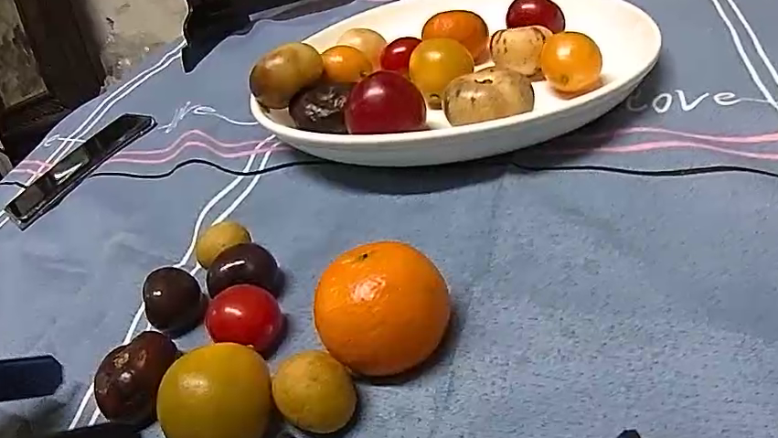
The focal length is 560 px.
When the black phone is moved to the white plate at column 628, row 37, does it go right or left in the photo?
right

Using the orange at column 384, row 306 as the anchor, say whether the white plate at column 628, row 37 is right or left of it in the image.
right

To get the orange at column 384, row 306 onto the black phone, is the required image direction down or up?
up

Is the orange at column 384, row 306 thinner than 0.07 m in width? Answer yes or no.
yes

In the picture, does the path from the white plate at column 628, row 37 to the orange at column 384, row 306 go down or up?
down

